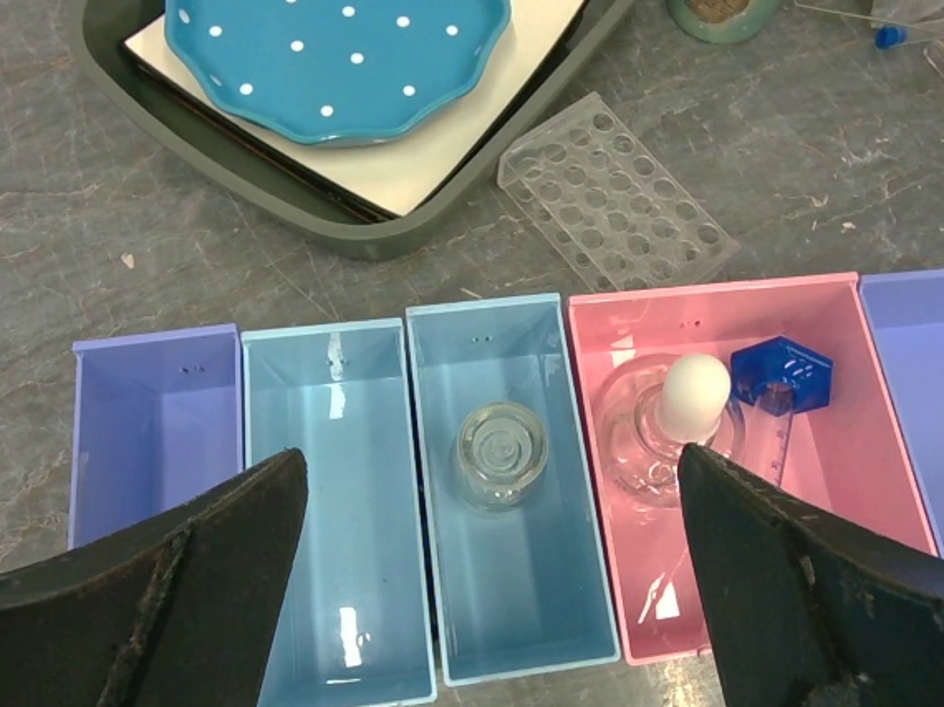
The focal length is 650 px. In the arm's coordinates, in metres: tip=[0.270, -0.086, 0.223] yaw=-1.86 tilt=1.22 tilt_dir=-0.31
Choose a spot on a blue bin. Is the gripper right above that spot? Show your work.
Blue bin: pixel (520, 583)
Spot straight below the gripper: (477, 547)
Gap right in the picture ≈ 0.023 m
Gap up in the picture ≈ -0.018 m
Picture right, in the arm's axes = (cos(yaw), sin(yaw)) = (cos(-1.86), sin(-1.86)) = (-0.285, -0.958)
Picture up, in the arm's axes = (-sin(yaw), cos(yaw)) = (0.958, -0.285)
Move = gap right × picture right + gap up × picture up = 0.023 × (-0.285, -0.958) + (-0.018) × (0.958, -0.285) = (-0.024, -0.017) m
Target = tip + move = (0.270, -0.086) + (-0.024, -0.017) = (0.246, -0.103) m
Distance to move = √((-0.024)² + (-0.017)²) = 0.029 m
Lined up (within 0.02 m)? 0.029 ≥ 0.02, so no
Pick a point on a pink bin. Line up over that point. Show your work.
Pink bin: pixel (848, 464)
Spot straight below the gripper: (477, 547)
Gap right in the picture ≈ 0.197 m
Gap up in the picture ≈ 0.040 m
Picture right, in the arm's axes = (cos(yaw), sin(yaw)) = (cos(-1.86), sin(-1.86)) = (-0.285, -0.958)
Picture up, in the arm's axes = (-sin(yaw), cos(yaw)) = (0.958, -0.285)
Move = gap right × picture right + gap up × picture up = 0.197 × (-0.285, -0.958) + 0.040 × (0.958, -0.285) = (-0.018, -0.200) m
Target = tip + move = (0.270, -0.086) + (-0.018, -0.200) = (0.252, -0.286) m
Distance to move = √((-0.018)² + (-0.200)²) = 0.201 m
Lined up before moving (within 0.02 m)? 0.201 ≥ 0.02, so no
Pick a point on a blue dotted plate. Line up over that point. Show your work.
Blue dotted plate: pixel (318, 62)
Spot straight below the gripper: (477, 547)
Gap right in the picture ≈ -0.095 m
Gap up in the picture ≈ 0.269 m
Picture right, in the arm's axes = (cos(yaw), sin(yaw)) = (cos(-1.86), sin(-1.86)) = (-0.285, -0.958)
Picture up, in the arm's axes = (-sin(yaw), cos(yaw)) = (0.958, -0.285)
Move = gap right × picture right + gap up × picture up = -0.095 × (-0.285, -0.958) + 0.269 × (0.958, -0.285) = (0.285, 0.014) m
Target = tip + move = (0.270, -0.086) + (0.285, 0.014) = (0.555, -0.072) m
Distance to move = √(0.285² + 0.014²) = 0.285 m
Lined up before moving (within 0.02 m)? 0.285 ≥ 0.02, so no
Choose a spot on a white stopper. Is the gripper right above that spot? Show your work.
White stopper: pixel (694, 398)
Spot straight below the gripper: (477, 547)
Gap right in the picture ≈ 0.086 m
Gap up in the picture ≈ 0.050 m
Picture right, in the arm's axes = (cos(yaw), sin(yaw)) = (cos(-1.86), sin(-1.86)) = (-0.285, -0.958)
Picture up, in the arm's axes = (-sin(yaw), cos(yaw)) = (0.958, -0.285)
Move = gap right × picture right + gap up × picture up = 0.086 × (-0.285, -0.958) + 0.050 × (0.958, -0.285) = (0.023, -0.097) m
Target = tip + move = (0.270, -0.086) + (0.023, -0.097) = (0.293, -0.183) m
Distance to move = √(0.023² + (-0.097)²) = 0.100 m
Lined up (within 0.02 m)? 0.100 ≥ 0.02, so no
